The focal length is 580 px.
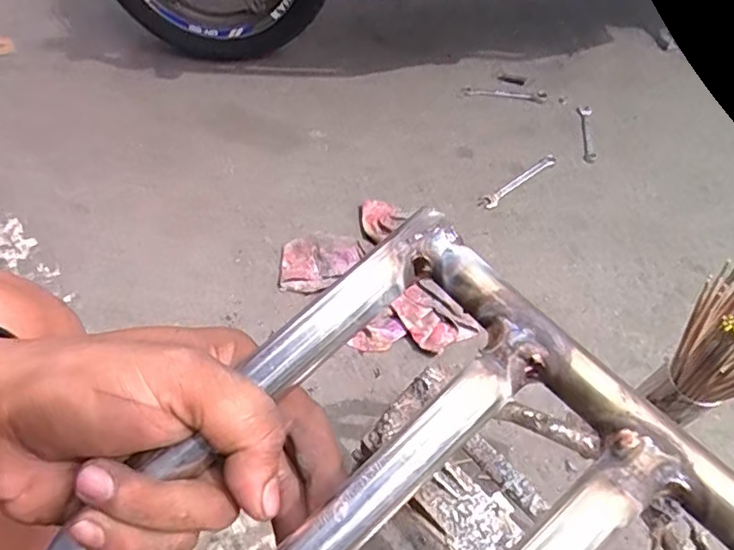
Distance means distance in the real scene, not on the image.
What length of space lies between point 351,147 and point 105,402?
3.305 ft

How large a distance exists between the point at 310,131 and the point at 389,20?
0.353 meters

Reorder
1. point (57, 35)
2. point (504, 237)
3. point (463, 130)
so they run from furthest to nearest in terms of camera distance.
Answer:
point (57, 35) > point (463, 130) > point (504, 237)

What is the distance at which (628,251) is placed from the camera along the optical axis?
102.4 centimetres

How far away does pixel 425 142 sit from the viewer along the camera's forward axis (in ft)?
3.803

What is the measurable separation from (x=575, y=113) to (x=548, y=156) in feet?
0.553

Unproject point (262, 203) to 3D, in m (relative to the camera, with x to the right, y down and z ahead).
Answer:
(-0.189, -0.130, 1.038)

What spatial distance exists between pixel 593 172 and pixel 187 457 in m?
1.098

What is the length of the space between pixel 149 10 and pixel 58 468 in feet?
3.957

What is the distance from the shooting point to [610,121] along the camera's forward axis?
1.237m

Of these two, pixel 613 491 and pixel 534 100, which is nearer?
pixel 613 491

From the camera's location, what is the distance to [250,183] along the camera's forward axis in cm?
106.0

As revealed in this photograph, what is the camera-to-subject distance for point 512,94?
49.96 inches

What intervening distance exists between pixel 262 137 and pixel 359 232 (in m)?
0.311

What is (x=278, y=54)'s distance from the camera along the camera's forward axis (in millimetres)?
1246

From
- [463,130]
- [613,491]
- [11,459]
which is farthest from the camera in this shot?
[463,130]

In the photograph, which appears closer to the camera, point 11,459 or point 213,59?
point 11,459

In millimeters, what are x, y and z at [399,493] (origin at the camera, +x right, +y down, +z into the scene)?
(11, 74, 195)

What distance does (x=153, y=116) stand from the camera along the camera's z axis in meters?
1.172

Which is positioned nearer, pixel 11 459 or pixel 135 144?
pixel 11 459

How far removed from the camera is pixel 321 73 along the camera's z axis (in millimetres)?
1268

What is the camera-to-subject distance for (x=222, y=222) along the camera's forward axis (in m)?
1.019

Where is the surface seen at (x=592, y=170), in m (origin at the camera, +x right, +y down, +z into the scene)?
(0.450, -0.208, 1.147)
